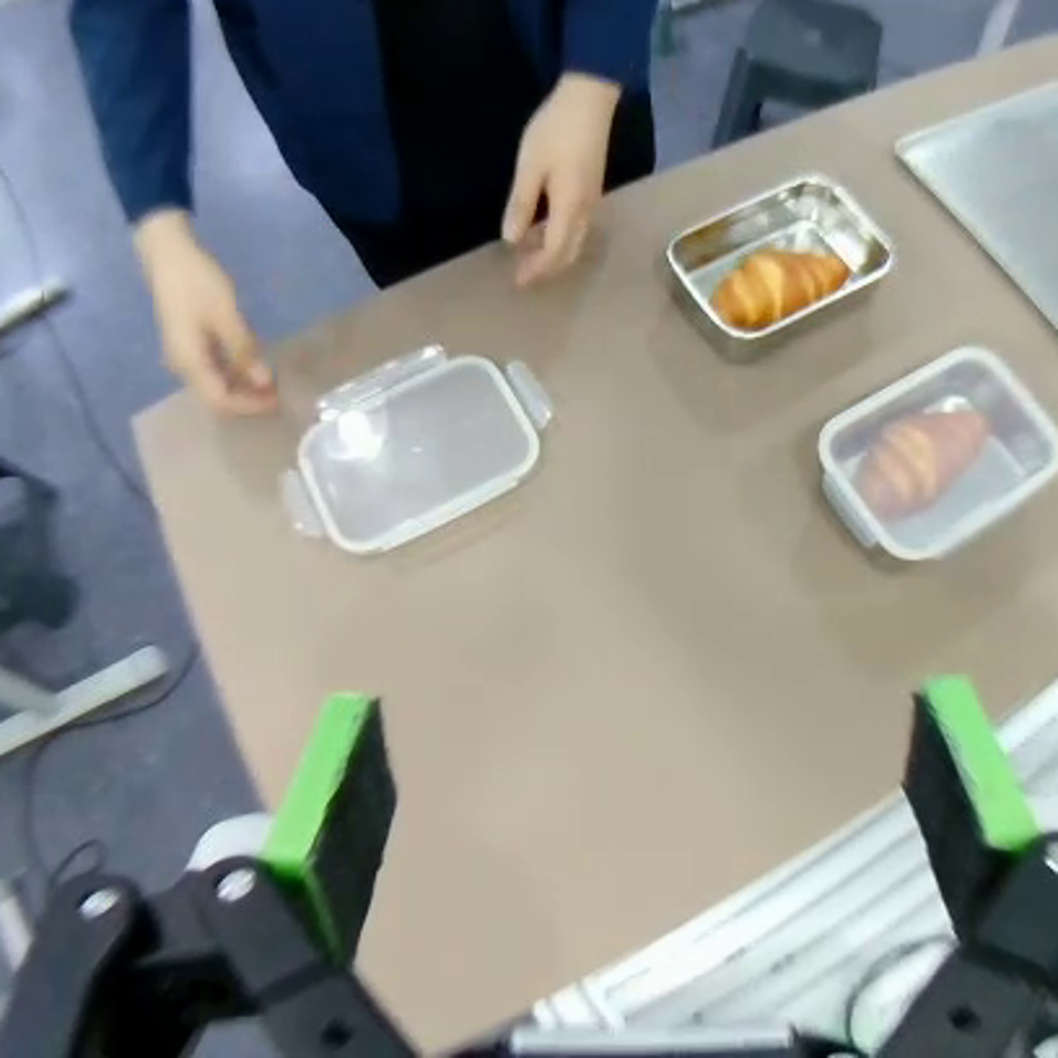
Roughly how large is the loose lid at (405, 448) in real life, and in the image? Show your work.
Real size ≈ 23.3 cm
Edge pixels: (289, 507), (537, 383)
Size in the image = sqrt((537 - 289)^2 + (507 - 383)^2) = 277 px
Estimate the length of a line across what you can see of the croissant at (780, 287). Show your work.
Real size ≈ 6.1 cm
Edge pixels: (763, 250), (792, 311)
Size in the image = sqrt((792 - 763)^2 + (311 - 250)^2) = 68 px
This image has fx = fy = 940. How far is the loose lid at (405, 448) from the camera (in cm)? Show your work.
Depth = focal length * real size / size in the image = 940 * 23.3 / 277 = 79.1 cm
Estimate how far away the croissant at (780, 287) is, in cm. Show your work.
Depth = focal length * real size / size in the image = 940 * 6.1 / 68 = 84.3 cm
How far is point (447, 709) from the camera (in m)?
0.672
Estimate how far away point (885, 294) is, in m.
0.857
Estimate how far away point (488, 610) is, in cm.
70.8
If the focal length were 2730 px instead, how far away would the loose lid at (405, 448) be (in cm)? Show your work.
Depth = focal length * real size / size in the image = 2730 * 23.3 / 277 = 229.6 cm
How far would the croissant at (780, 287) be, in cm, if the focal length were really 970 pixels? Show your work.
Depth = focal length * real size / size in the image = 970 * 6.1 / 68 = 87.0 cm
